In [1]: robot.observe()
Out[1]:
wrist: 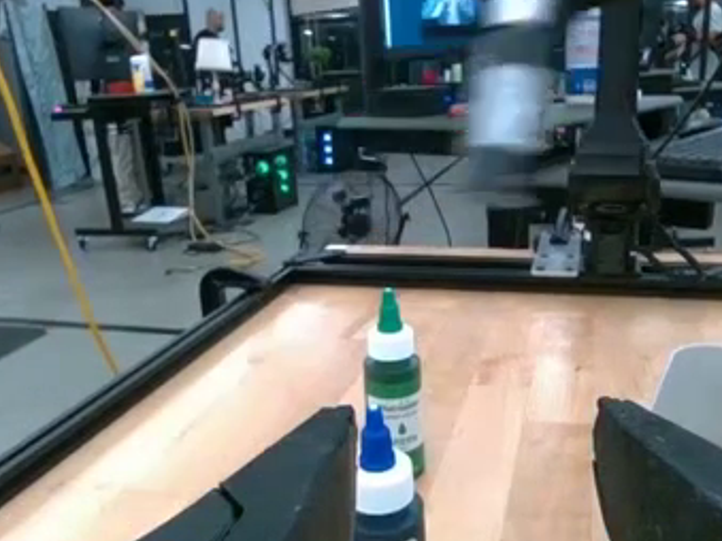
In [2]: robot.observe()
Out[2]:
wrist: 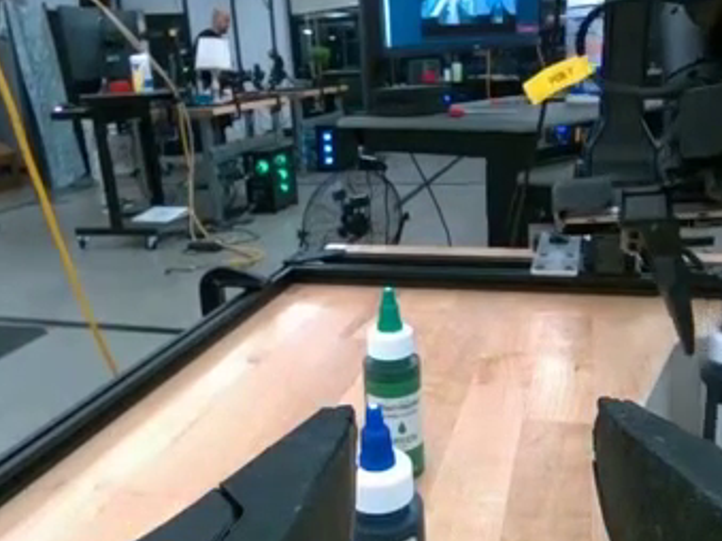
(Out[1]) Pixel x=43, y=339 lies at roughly 10.3 feet from the camera.
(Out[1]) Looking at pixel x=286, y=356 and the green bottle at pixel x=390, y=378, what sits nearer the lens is the green bottle at pixel x=390, y=378.
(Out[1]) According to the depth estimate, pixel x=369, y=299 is 2.5 feet from the camera.
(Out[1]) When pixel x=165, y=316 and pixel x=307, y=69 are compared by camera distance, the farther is pixel x=307, y=69.
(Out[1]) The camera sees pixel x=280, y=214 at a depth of 16.2 feet.
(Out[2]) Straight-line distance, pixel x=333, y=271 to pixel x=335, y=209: 9.1 feet.
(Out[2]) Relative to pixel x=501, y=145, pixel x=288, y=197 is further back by 12.1 feet.
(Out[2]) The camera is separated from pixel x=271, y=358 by 2.1 feet.
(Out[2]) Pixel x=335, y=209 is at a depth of 11.8 feet.
